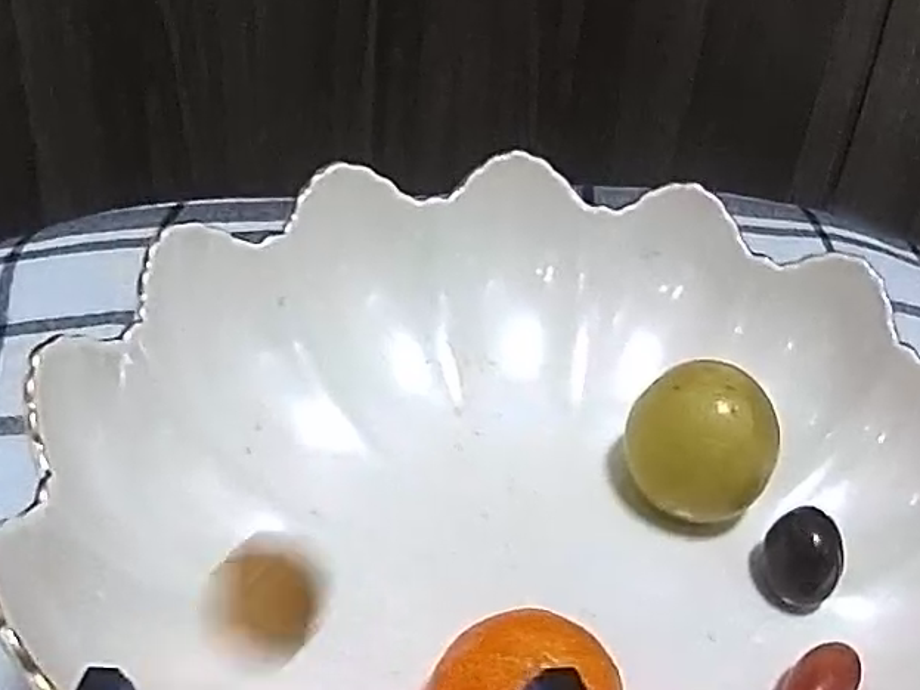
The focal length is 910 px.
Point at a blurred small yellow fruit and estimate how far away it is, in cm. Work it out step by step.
Pixel: (263, 597)
Opposite edges: (219, 565), (315, 626)
Apparent size = sqrt((315 - 219)^2 + (626 - 565)^2) = 114 px
Real size ≈ 3.0 cm
Depth = focal length * real size / apparent size = 910 * 3.0 / 114 = 23.9 cm
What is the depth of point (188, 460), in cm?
24.1
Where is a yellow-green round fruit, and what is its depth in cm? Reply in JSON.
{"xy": [703, 438], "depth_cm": 23.8}
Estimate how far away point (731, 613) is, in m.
0.238
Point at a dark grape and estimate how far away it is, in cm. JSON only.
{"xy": [799, 557], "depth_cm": 23.0}
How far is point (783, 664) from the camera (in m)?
0.226
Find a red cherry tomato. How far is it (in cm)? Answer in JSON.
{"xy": [818, 686], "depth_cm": 20.5}
